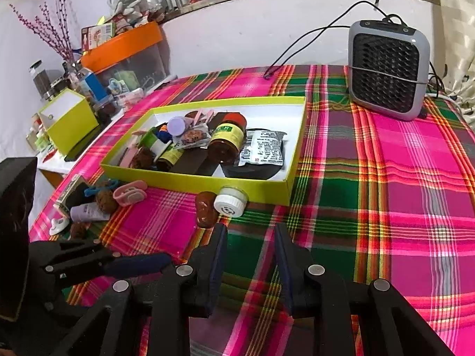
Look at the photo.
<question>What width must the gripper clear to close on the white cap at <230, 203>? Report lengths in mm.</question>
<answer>around 26 millimeters</answer>
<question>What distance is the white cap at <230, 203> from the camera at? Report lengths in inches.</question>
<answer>around 7.2 inches</answer>
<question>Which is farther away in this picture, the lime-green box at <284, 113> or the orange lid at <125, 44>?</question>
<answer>the orange lid</answer>
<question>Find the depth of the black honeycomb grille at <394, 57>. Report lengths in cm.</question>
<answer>around 19.7 centimeters</answer>
